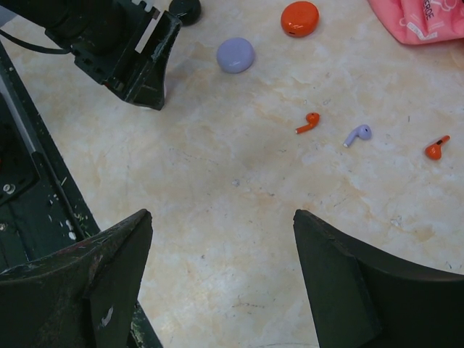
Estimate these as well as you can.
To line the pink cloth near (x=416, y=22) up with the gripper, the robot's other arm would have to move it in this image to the left.
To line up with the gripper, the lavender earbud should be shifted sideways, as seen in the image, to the left.
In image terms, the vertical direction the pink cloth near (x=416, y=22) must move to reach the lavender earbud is down.
